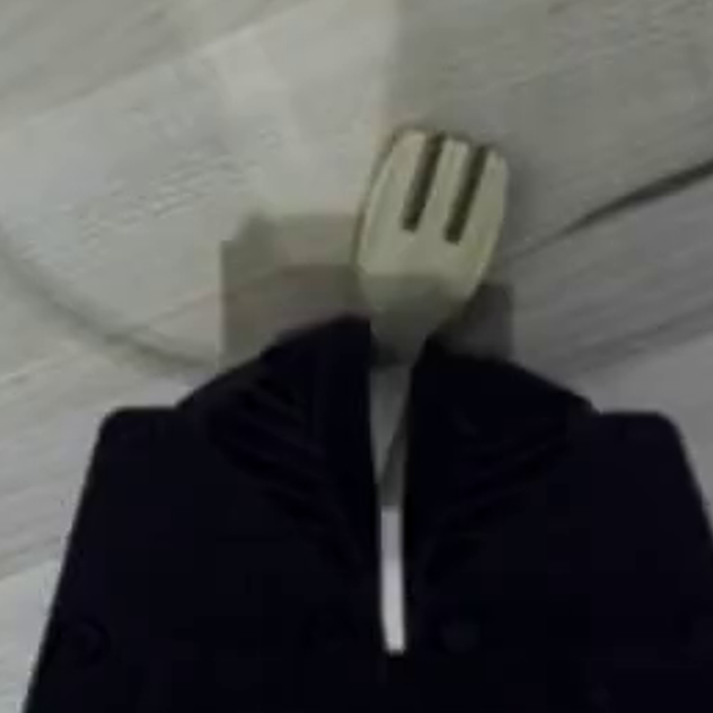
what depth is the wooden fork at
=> 0.193 m
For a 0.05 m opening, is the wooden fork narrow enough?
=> yes
